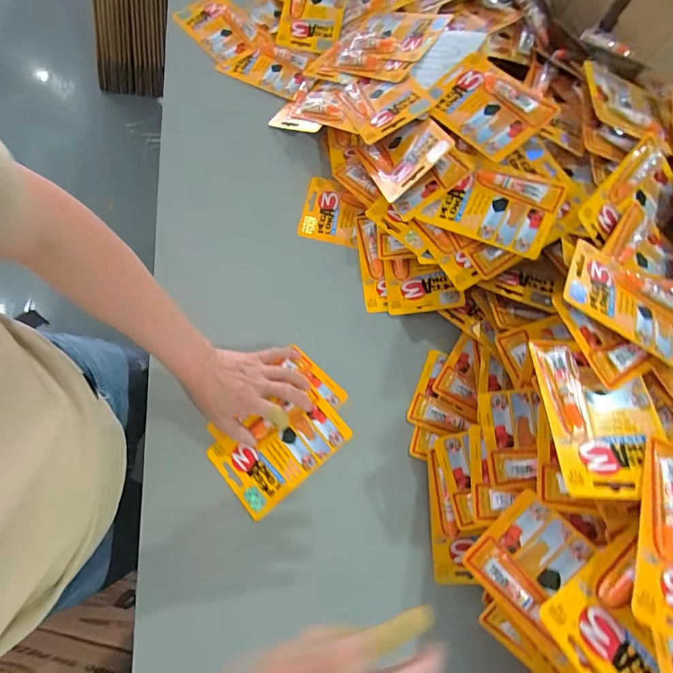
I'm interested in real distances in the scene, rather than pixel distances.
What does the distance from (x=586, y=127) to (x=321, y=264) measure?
1.742 ft

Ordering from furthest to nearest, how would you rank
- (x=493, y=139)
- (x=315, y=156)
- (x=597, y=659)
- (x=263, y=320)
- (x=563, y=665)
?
(x=263, y=320)
(x=315, y=156)
(x=493, y=139)
(x=563, y=665)
(x=597, y=659)

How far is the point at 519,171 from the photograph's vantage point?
0.494 meters

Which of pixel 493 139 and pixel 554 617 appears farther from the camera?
pixel 493 139

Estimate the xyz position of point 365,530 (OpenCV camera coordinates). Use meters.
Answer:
(0.036, 0.242, 0.484)

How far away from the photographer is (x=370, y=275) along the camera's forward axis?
1.913 ft

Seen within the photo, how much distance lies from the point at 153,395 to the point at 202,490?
0.148 meters

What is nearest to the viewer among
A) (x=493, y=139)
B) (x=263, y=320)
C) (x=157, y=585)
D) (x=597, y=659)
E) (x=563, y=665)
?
(x=597, y=659)

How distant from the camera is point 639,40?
1.899ft

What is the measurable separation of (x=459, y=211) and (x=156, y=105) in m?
1.425

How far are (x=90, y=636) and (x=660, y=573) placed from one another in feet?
3.148

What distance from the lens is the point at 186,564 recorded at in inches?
18.11

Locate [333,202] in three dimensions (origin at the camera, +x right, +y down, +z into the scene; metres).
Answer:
(-0.005, -0.209, 0.606)

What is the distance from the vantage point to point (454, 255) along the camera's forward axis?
516 millimetres

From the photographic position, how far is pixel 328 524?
48.4 centimetres

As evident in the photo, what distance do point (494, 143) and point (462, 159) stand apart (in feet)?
0.149

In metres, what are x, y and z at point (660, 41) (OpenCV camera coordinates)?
(0.455, -0.415, 0.546)

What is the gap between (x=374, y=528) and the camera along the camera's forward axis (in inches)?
19.05

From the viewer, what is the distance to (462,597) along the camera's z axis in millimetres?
468

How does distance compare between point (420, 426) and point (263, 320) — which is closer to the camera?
point (420, 426)

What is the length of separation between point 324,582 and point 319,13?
86.0cm

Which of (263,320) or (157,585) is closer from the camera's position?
(157,585)

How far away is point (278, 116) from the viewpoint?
625 mm
